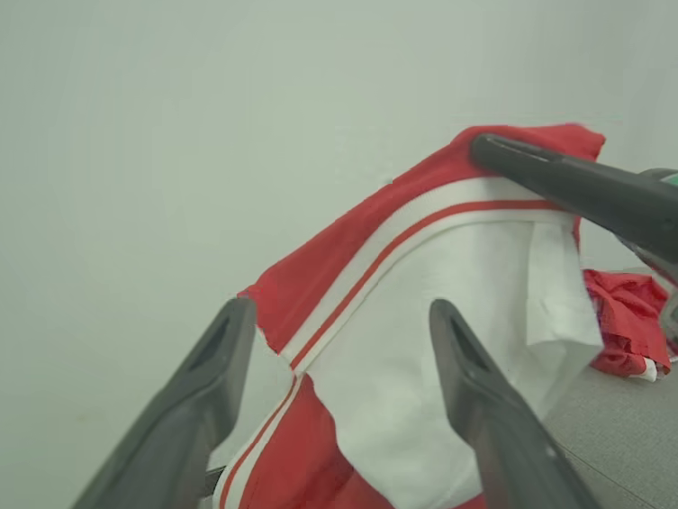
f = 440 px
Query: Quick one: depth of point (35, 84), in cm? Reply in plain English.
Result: The z-distance from the camera to point (35, 84) is 42.2 centimeters.
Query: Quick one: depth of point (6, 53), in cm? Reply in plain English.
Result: The z-distance from the camera to point (6, 53) is 40.3 centimeters.
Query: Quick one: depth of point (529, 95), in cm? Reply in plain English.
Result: The z-distance from the camera to point (529, 95) is 77.9 centimeters.
